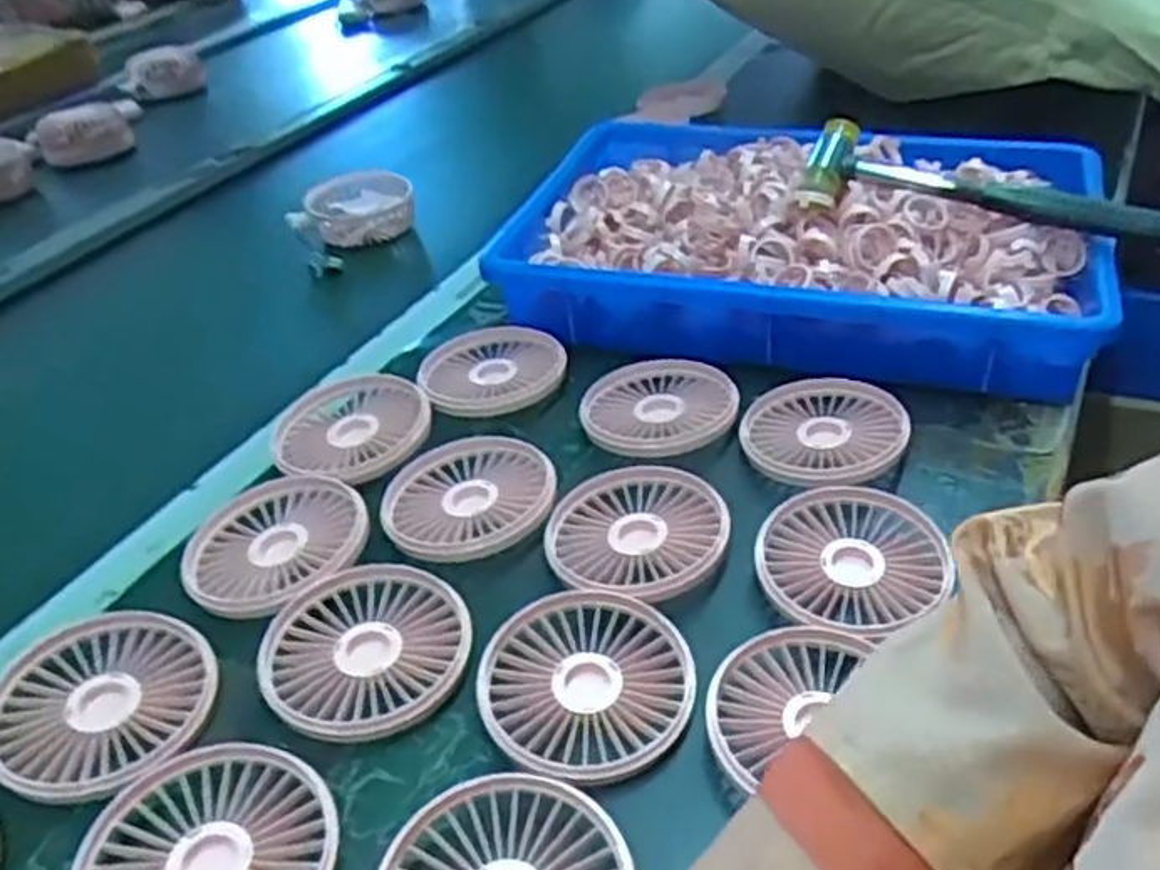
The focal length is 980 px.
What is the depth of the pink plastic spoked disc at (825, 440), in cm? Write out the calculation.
Edges: (738, 433), (911, 433)
Physical size ≈ 9.4 cm
Size in pixels = 911 - 738 = 173 px
Depth = focal length * physical size / size in pixels = 980 * 9.4 / 173 = 53.2 cm
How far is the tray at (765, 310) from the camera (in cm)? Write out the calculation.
Edges: (482, 254), (1124, 298)
Physical size ≈ 42.9 cm
Size in pixels = sqrt((1124 - 482)^2 + (298 - 254)^2) = 644 px
Depth = focal length * physical size / size in pixels = 980 * 42.9 / 644 = 65.3 cm
